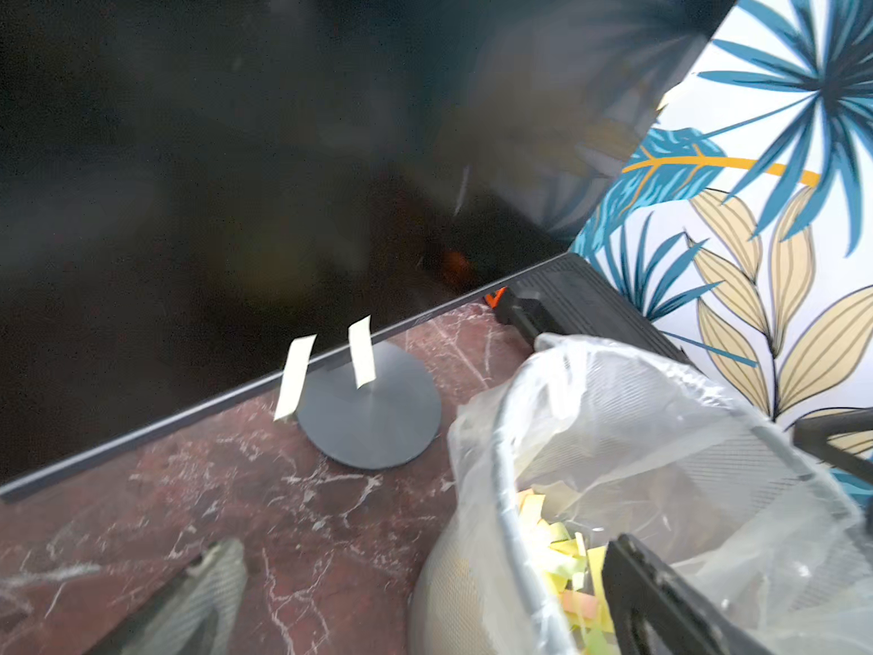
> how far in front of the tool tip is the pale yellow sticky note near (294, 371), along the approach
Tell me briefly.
Approx. 18.6 cm.
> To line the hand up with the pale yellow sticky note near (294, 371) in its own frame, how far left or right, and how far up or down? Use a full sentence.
It's 9.9 cm left and 6.6 cm down in the gripper's frame.
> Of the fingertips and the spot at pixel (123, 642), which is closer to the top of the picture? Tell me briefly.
The fingertips are nearer the top of the picture than the spot at pixel (123, 642).
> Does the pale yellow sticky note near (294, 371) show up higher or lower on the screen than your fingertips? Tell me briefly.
In the picture, the pale yellow sticky note near (294, 371) appears higher than the fingertips.
